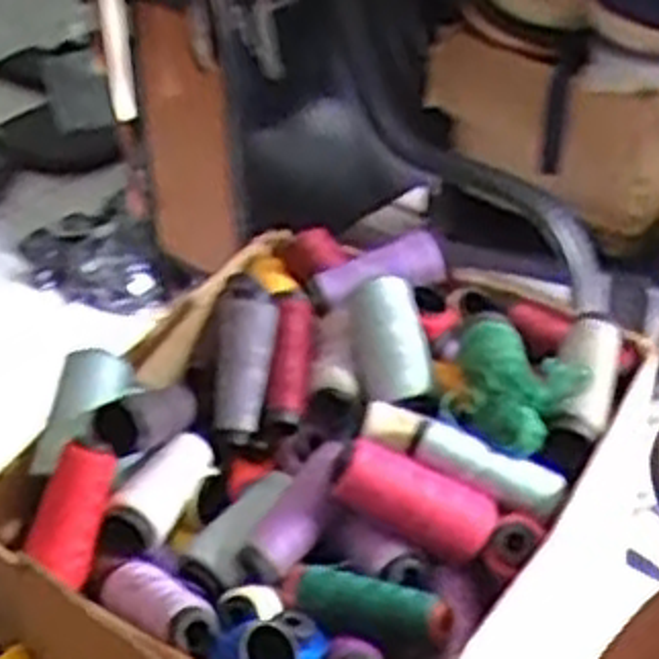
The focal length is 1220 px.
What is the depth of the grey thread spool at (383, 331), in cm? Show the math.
Edge pixels: (372, 278), (402, 401)
Physical size ≈ 10.2 cm
Size in pixels = sqrt((402 - 372)^2 + (401 - 278)^2) = 127 px
Distance from the camera = focal length * physical size / size in pixels = 1220 * 10.2 / 127 = 98.0 cm
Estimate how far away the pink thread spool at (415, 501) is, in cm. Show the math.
Edge pixels: (342, 467), (488, 538)
Physical size ≈ 11.5 cm
Size in pixels = sqrt((488 - 342)^2 + (538 - 467)^2) = 162 px
Distance from the camera = focal length * physical size / size in pixels = 1220 * 11.5 / 162 = 86.6 cm
